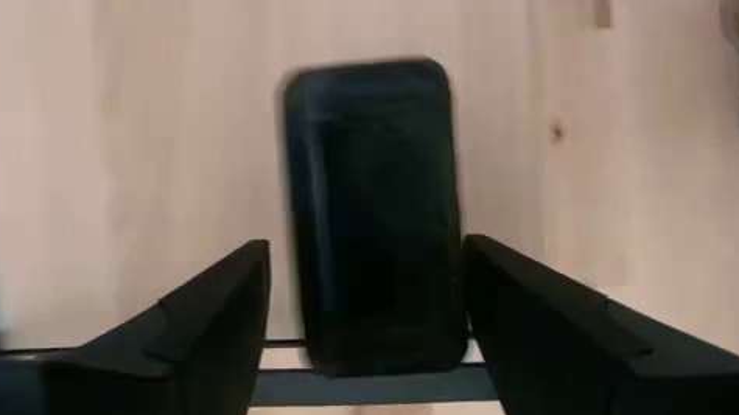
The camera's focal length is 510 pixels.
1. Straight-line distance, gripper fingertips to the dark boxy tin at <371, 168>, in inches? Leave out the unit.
1.1
